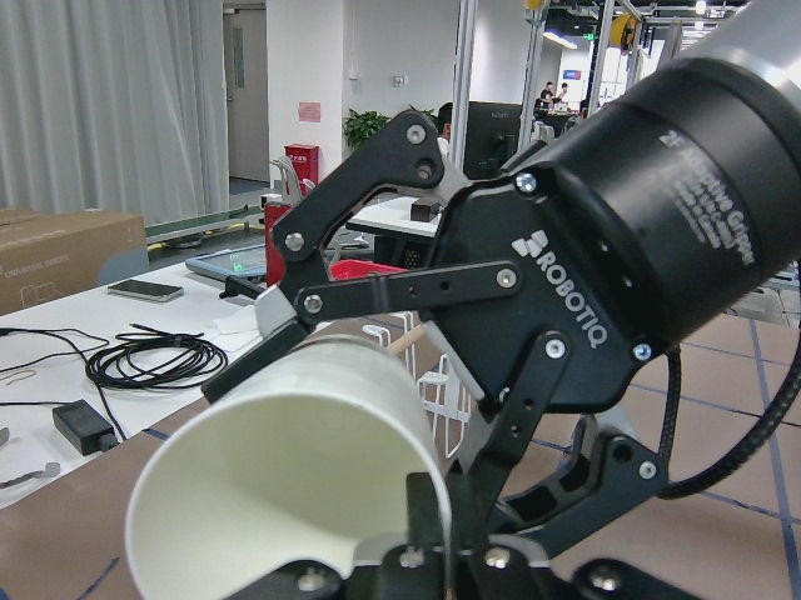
(1) Could you estimate how far the cup located at <290, 471> is from the fingertips of the gripper?
Solution: About 0.070 m
